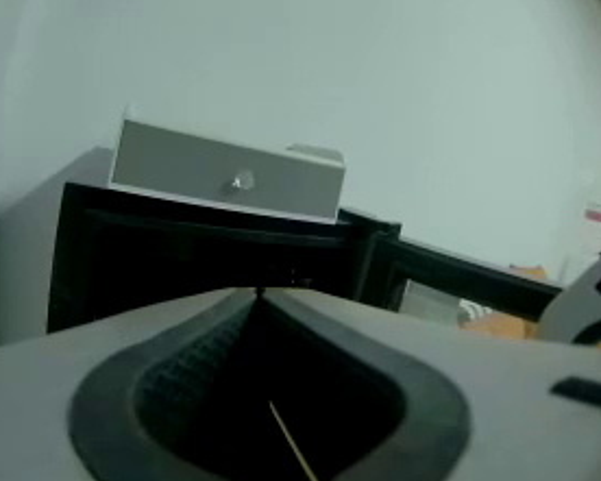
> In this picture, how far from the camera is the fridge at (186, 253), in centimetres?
approx. 33.7 centimetres
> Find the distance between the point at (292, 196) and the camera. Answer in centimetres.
approx. 34.6 centimetres
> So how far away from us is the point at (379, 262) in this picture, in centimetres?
approx. 42.7 centimetres
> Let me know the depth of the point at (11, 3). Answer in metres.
approx. 0.305 metres
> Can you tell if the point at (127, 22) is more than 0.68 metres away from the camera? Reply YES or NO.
NO
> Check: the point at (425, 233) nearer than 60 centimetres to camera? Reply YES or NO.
NO
